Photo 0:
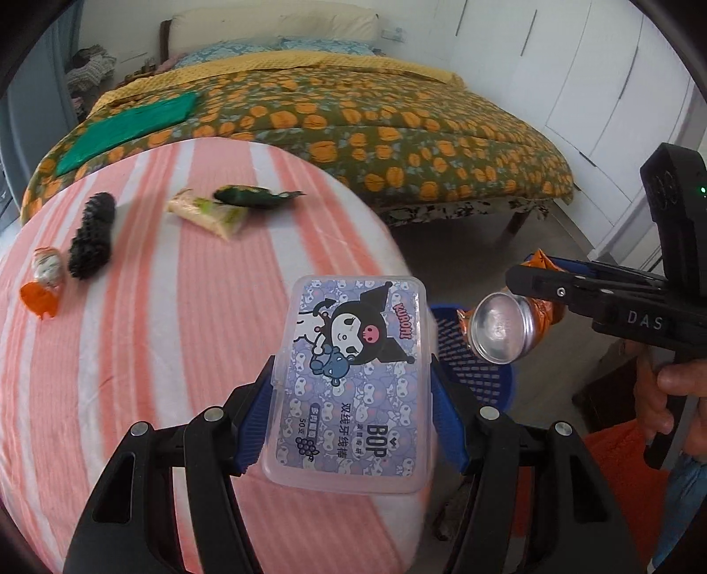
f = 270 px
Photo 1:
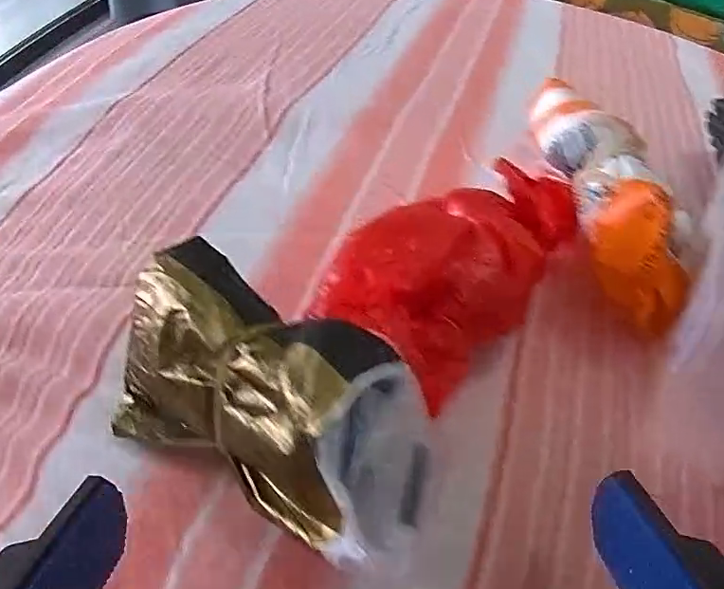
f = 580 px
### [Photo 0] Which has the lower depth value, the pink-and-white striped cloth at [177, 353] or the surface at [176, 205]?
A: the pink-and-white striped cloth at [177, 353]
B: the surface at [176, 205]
A

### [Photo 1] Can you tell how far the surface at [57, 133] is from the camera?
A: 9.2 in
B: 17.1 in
A

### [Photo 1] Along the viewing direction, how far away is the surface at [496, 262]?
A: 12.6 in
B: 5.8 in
B

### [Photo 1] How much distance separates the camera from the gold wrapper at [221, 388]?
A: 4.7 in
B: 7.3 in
A

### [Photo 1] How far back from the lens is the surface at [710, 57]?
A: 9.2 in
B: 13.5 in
B

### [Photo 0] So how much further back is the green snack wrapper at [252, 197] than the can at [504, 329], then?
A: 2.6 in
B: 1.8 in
A

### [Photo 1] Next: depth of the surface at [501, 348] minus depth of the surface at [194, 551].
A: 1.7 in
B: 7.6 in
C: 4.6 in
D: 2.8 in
A

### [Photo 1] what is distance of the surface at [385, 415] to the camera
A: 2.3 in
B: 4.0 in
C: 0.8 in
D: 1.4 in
B

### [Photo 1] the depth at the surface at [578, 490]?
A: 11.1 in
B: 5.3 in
B

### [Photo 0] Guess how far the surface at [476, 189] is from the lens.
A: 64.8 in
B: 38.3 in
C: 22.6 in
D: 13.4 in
C

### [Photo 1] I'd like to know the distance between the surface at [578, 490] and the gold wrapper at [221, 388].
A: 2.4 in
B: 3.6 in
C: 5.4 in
B

